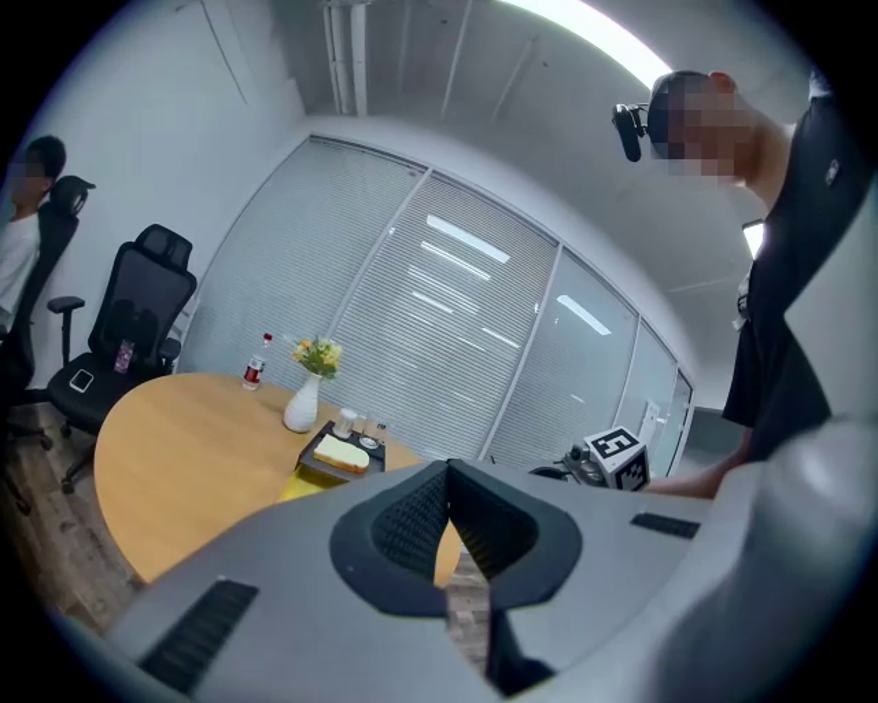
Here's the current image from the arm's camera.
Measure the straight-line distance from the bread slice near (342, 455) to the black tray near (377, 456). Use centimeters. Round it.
13 cm.
